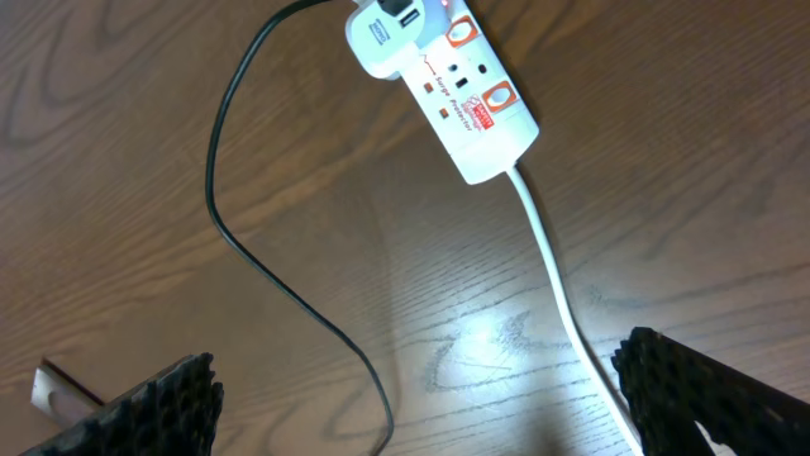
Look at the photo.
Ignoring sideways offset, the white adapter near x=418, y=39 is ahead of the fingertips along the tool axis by 22.8 centimetres.
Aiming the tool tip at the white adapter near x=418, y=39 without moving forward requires 1.0 centimetres right and 7.1 centimetres up.
